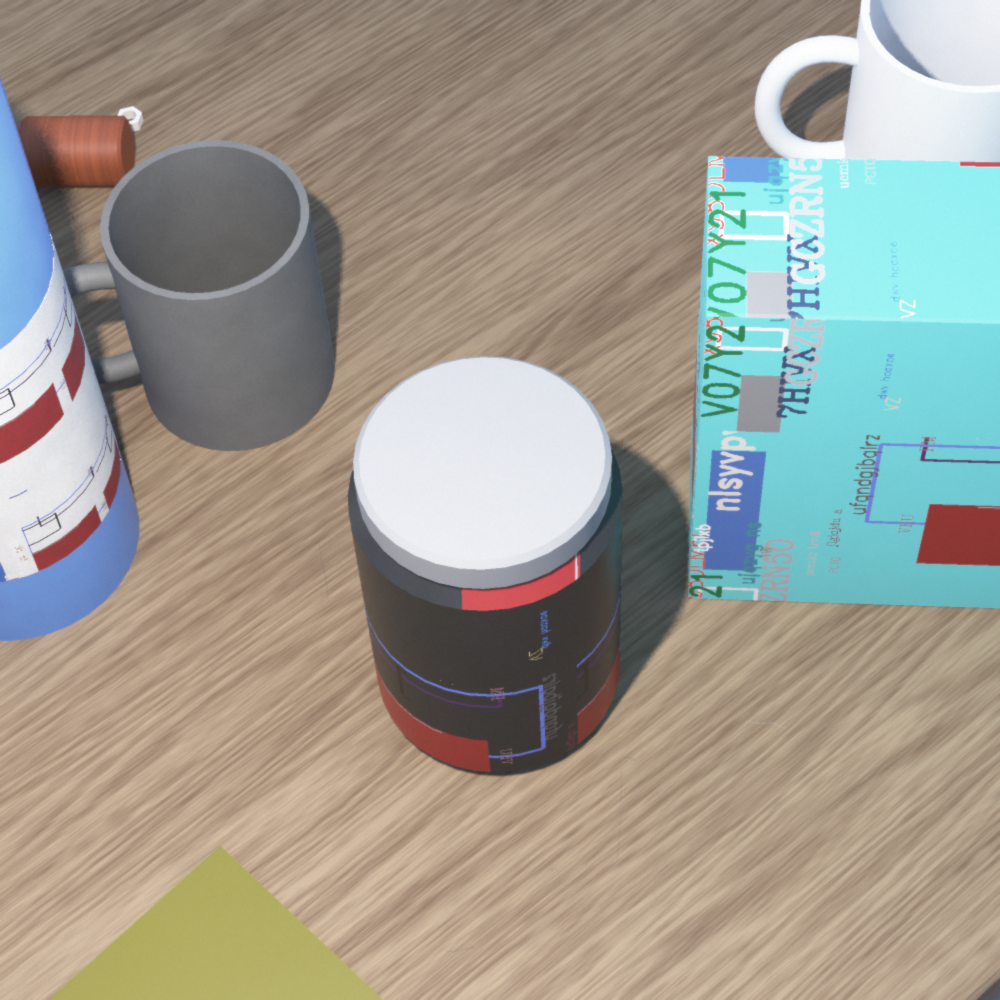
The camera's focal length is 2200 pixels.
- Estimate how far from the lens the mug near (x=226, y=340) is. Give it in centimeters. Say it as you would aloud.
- Seventy-eight centimetres
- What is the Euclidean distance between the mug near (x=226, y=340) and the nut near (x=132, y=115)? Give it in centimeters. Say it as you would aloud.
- Twenty centimetres
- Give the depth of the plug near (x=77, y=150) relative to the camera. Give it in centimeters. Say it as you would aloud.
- Eighty-nine centimetres
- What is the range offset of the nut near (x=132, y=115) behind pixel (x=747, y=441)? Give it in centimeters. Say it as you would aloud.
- Twenty-two centimetres
